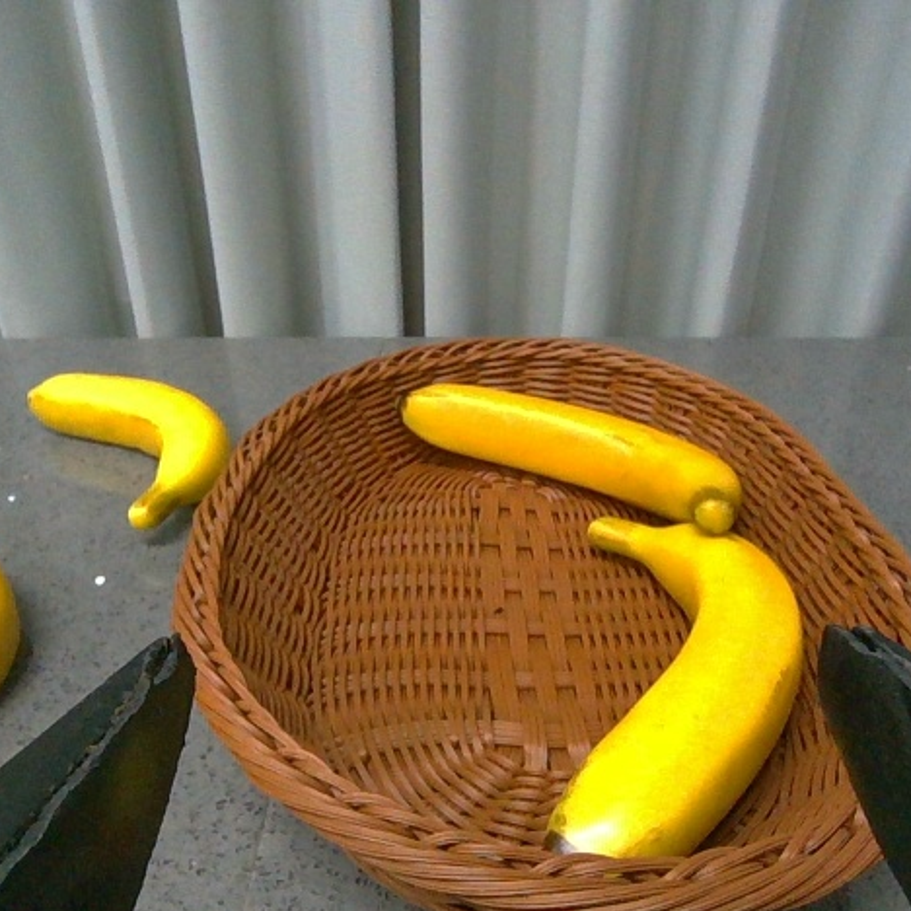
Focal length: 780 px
Starting at the middle of the photo, does the path to the curved banana @ [666, 773] head towards or away from the left border? away from
To look directly at the yellow banana @ [616, 456], should a person facing the camera head-on turn left or right? left
Which direction should the yellow banana @ [616, 456] be pushed, toward the camera or away from the camera, so it ends up the same distance from the lens as the curved banana @ [666, 773]? toward the camera
If you cut the picture in two and binned the half with the yellow banana @ [616, 456], which half, left or right, did you bin? right
